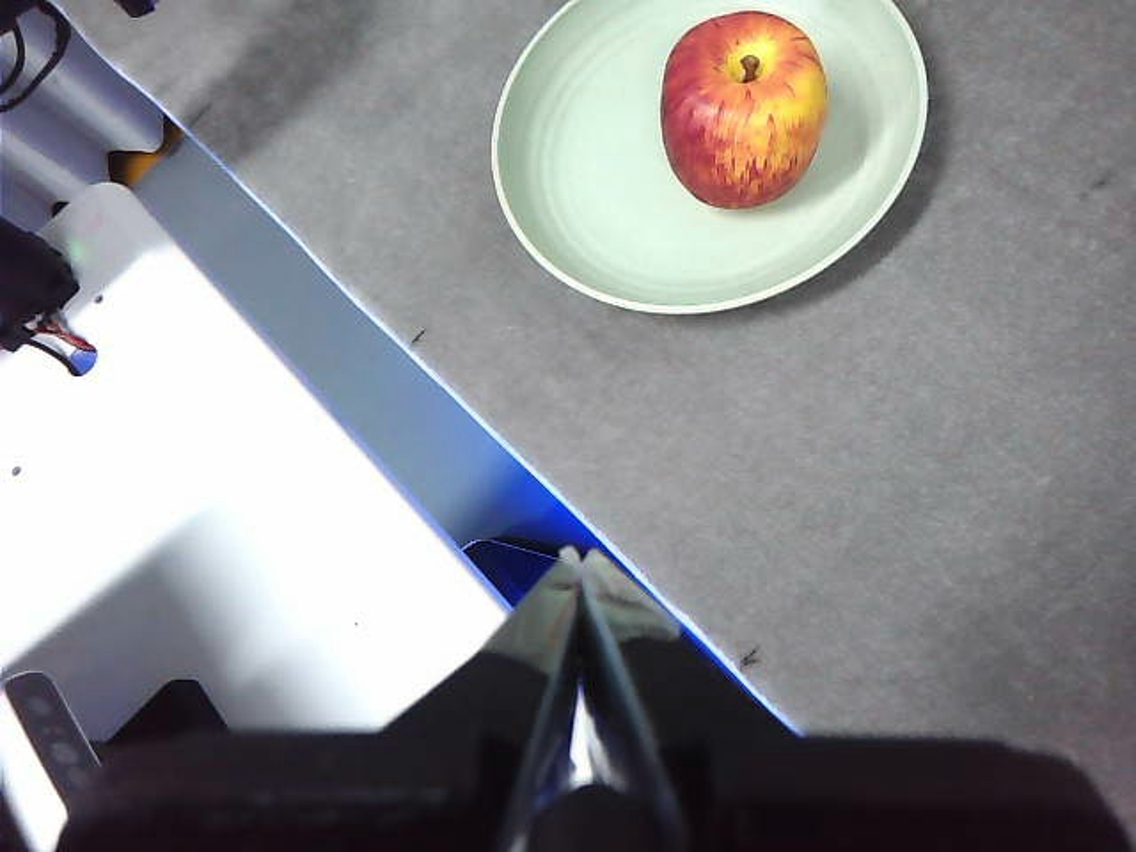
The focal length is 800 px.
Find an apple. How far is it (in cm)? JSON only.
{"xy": [744, 107], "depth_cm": 31.6}
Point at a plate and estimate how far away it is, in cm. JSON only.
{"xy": [604, 178], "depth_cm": 40.3}
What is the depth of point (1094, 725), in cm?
28.7
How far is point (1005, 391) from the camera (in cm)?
32.7
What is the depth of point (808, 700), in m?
0.312
